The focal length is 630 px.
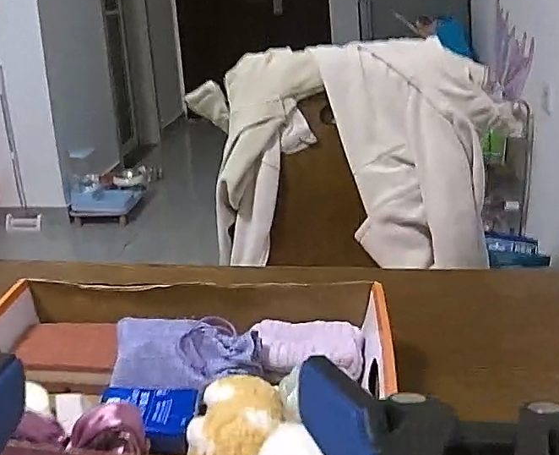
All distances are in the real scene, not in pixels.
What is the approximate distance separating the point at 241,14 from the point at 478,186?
12.589ft

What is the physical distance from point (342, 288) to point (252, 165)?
2.208 feet

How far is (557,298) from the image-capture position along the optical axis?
624mm

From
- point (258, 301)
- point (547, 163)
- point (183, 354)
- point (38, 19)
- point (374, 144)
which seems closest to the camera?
point (183, 354)

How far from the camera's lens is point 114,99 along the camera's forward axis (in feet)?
11.66

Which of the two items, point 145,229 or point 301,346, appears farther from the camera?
point 145,229

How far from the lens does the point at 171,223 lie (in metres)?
2.90

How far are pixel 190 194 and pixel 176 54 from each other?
1872mm

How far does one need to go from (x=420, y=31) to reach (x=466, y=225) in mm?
1730

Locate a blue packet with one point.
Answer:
(154,408)

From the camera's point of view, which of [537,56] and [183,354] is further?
[537,56]

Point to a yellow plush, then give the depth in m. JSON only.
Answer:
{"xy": [239, 413], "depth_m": 0.392}

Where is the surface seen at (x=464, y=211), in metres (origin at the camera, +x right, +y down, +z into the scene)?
(0.340, -0.029, 1.114)

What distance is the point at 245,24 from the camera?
4614 millimetres

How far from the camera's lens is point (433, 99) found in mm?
1098

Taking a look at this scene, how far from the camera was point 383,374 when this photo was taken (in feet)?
1.39

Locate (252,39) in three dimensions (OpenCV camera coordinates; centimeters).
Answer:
(-18.2, -142.6, 465.0)

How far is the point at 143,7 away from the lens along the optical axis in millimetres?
4014

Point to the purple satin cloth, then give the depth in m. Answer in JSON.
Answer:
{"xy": [108, 427], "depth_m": 0.367}

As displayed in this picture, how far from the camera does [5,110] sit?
274.7 centimetres
